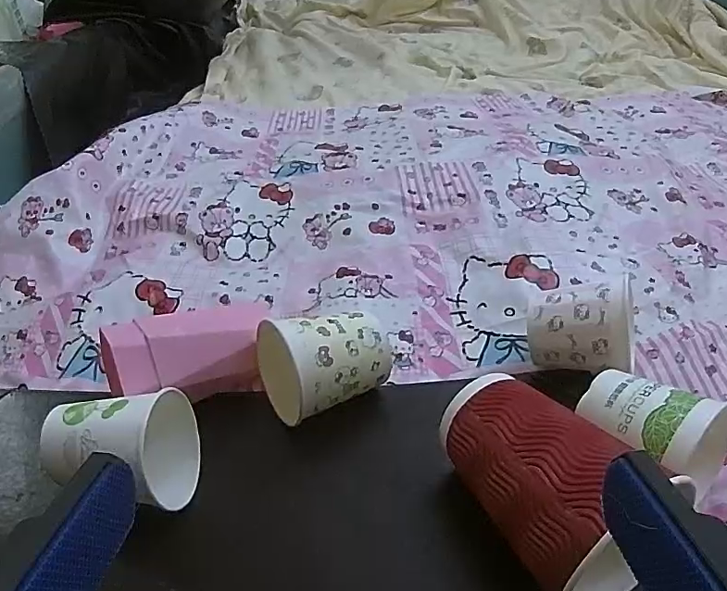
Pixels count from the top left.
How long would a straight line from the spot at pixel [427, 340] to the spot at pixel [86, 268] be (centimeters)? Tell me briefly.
The distance is about 35 cm.
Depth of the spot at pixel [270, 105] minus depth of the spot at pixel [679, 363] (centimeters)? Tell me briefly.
By about 58 cm.
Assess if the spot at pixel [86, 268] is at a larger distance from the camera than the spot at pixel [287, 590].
Yes.
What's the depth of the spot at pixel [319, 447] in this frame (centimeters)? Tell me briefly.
It's about 35 cm away.
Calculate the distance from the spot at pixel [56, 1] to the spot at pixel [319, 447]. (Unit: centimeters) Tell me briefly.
Close to 114 cm.
